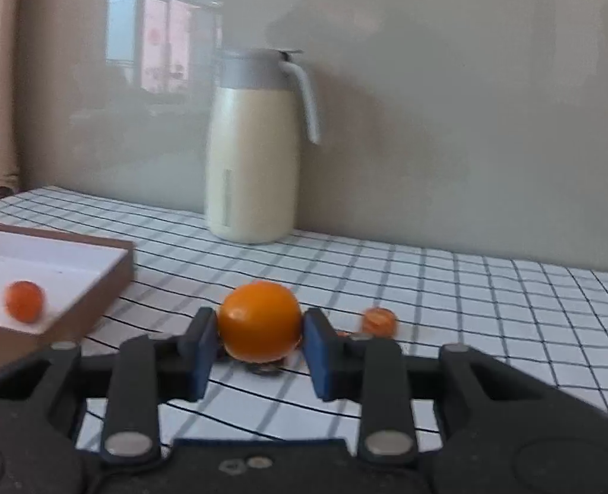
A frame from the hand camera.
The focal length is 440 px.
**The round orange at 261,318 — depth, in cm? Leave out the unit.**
13.9

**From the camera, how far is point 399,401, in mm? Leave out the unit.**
73

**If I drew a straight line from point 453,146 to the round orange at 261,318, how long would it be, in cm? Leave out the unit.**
55.1

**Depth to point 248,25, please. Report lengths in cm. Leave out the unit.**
63.4

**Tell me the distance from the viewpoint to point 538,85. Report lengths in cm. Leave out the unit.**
54.6

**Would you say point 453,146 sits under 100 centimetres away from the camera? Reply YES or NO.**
YES.

